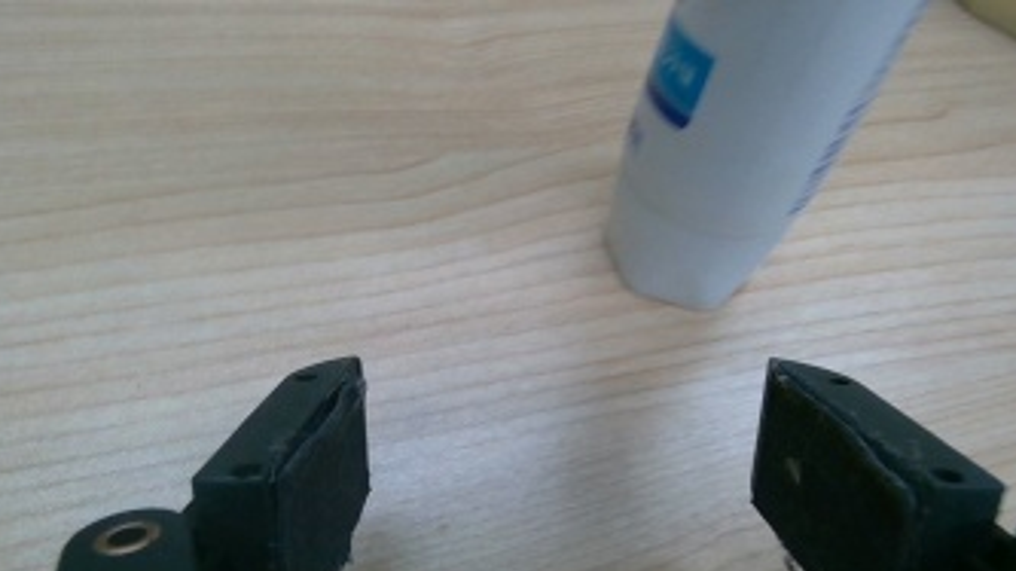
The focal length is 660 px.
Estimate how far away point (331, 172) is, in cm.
16.2
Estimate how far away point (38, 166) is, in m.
0.154
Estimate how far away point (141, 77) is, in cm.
17.4
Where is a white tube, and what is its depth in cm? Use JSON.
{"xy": [767, 71], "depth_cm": 9.9}
